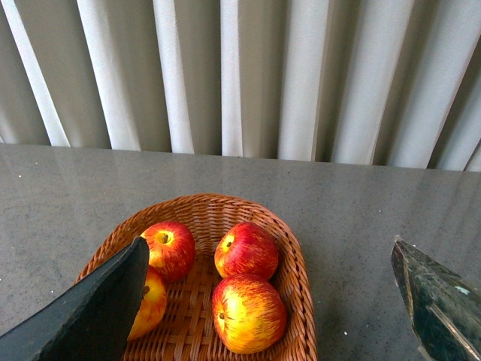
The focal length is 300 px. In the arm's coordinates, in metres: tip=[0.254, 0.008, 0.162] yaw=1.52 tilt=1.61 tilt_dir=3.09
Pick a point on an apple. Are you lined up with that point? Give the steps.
Apple: pixel (249, 316)
Going straight down, the gripper lands: below the picture
Offset right in the picture: about 0.005 m
Offset up in the picture: about 0.098 m
Picture right, in the arm's axes = (cos(yaw), sin(yaw)) = (cos(1.52), sin(1.52)) = (0.051, 0.999)
Picture up, in the arm's axes = (-sin(yaw), cos(yaw)) = (-0.999, 0.051)
Move = offset right * picture right + offset up * picture up = 0.005 * (0.051, 0.999) + 0.098 * (-0.999, 0.051) = (-0.098, 0.010) m
New position = tip + move = (0.254, 0.008) + (-0.098, 0.010) = (0.156, 0.018) m
Length of the move = sqrt((-0.098)^2 + 0.010^2) = 0.099 m
Lined up (within 0.02 m)? 0.099 >= 0.02, so no
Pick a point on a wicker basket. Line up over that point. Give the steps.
Wicker basket: pixel (184, 336)
Going straight down, the gripper lands: below the picture
Offset right in the picture: about -0.059 m
Offset up in the picture: about 0.121 m
Picture right, in the arm's axes = (cos(yaw), sin(yaw)) = (cos(1.52), sin(1.52)) = (0.051, 0.999)
Picture up, in the arm's axes = (-sin(yaw), cos(yaw)) = (-0.999, 0.051)
Move = offset right * picture right + offset up * picture up = -0.059 * (0.051, 0.999) + 0.121 * (-0.999, 0.051) = (-0.124, -0.053) m
New position = tip + move = (0.254, 0.008) + (-0.124, -0.053) = (0.130, -0.045) m
Length of the move = sqrt((-0.124)^2 + (-0.053)^2) = 0.135 m
Lined up to begin with (within 0.02 m)? 0.135 >= 0.02, so no
